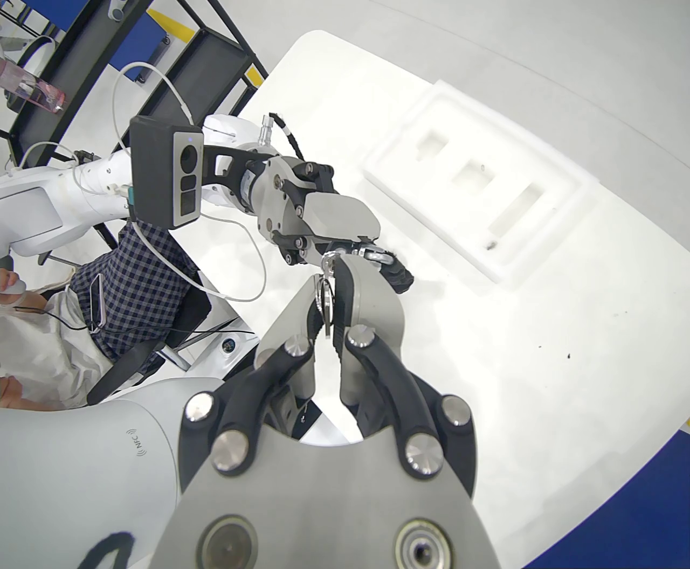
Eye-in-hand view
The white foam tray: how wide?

0.217 m

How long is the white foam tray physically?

0.337 m

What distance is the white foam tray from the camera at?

0.396 m

